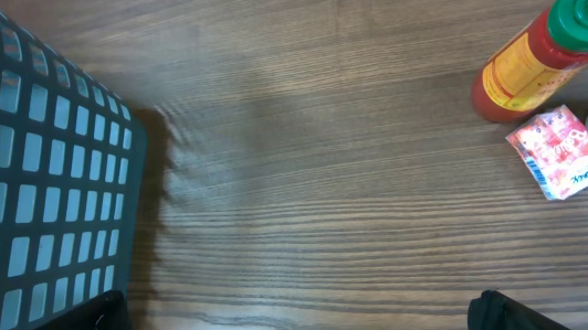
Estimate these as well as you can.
Best lateral move for the gripper to line up with the sriracha bottle: right.
Looking at the image, the pink packet is positioned relative to the sriracha bottle in this vertical direction: down.
Horizontal centring requires the pink packet to move toward the left.
